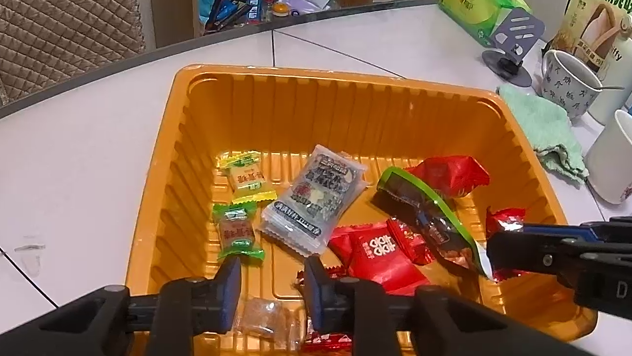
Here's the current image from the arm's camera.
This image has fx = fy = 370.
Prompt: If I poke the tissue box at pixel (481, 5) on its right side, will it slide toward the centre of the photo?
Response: yes

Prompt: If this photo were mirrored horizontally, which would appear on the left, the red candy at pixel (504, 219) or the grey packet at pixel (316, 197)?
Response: the red candy

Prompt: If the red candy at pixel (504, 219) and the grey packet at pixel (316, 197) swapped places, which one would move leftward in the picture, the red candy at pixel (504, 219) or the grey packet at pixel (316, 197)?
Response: the red candy

